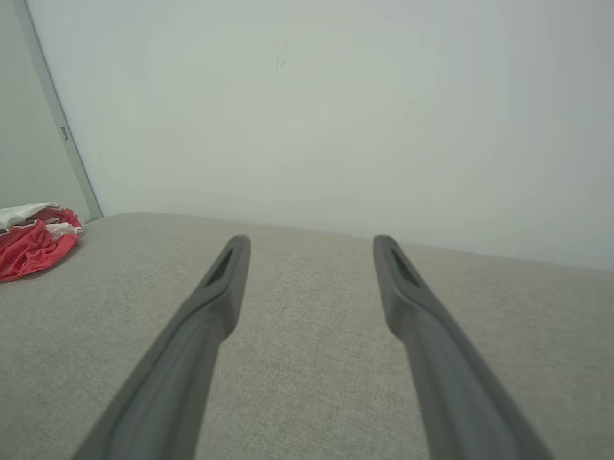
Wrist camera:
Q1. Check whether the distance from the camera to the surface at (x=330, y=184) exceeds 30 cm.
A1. yes

